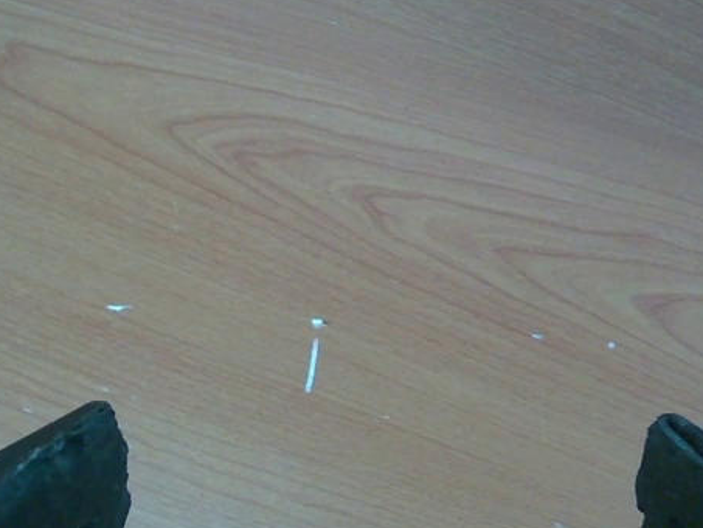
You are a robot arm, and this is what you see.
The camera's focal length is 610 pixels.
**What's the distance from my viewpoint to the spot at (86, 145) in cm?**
29.0 centimetres

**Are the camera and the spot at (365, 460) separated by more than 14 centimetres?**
Yep

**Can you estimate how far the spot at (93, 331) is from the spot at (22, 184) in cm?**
7.8 centimetres

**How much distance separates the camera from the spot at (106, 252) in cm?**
28.4 centimetres

